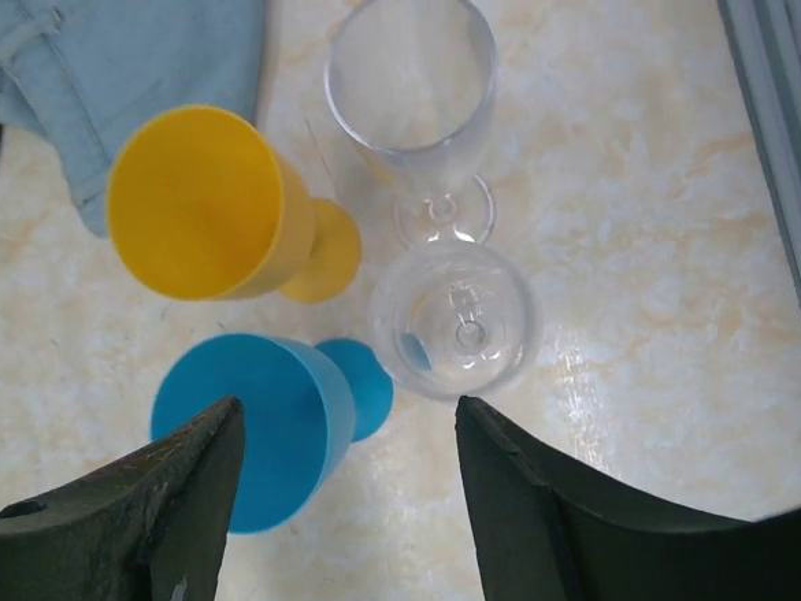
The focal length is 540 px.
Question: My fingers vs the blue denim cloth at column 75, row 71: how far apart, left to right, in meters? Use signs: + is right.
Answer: -0.212

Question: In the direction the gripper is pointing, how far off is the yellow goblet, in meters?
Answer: 0.159

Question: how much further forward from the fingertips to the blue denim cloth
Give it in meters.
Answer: 0.323

